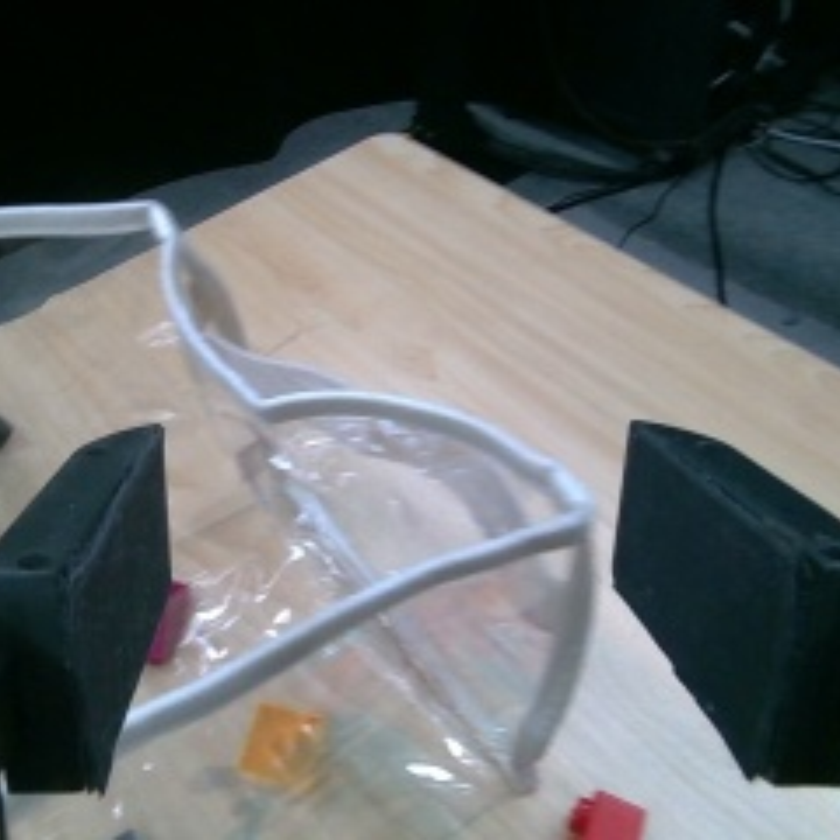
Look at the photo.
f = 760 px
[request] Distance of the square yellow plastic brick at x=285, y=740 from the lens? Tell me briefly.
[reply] The square yellow plastic brick at x=285, y=740 lies at roughly 0.322 m from the camera.
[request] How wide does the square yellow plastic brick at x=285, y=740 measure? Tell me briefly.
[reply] The square yellow plastic brick at x=285, y=740 is roughly 0.031 m across.
